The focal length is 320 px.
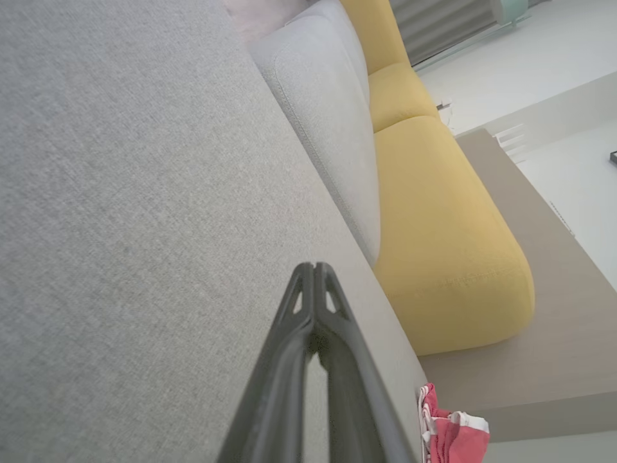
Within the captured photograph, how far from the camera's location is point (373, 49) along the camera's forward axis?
2563 millimetres

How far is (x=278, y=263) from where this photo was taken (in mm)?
262

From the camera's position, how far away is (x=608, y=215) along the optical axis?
1.29 meters

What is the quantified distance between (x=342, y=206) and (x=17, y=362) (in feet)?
2.05

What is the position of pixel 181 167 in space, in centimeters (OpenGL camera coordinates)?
(-8.0, 4.0, -20.1)

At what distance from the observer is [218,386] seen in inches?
6.91

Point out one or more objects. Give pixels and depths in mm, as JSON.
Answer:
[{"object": "light wooden ledge", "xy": [576, 335], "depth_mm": 793}]

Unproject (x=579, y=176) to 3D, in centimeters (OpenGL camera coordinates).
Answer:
(135.5, 27.7, -152.6)

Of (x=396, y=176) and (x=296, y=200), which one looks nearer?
(x=296, y=200)

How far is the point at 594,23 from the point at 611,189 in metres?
1.54

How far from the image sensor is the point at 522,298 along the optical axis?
0.76 m

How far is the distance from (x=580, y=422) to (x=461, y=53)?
314.0 centimetres

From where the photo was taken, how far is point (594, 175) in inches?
58.28

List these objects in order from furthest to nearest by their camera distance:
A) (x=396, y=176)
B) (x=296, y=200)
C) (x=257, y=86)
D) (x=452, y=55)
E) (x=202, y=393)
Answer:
1. (x=452, y=55)
2. (x=396, y=176)
3. (x=257, y=86)
4. (x=296, y=200)
5. (x=202, y=393)

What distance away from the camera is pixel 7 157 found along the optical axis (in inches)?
4.80

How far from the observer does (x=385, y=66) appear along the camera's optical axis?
2.59 m

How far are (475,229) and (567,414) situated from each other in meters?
0.53

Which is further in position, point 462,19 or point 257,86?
point 462,19
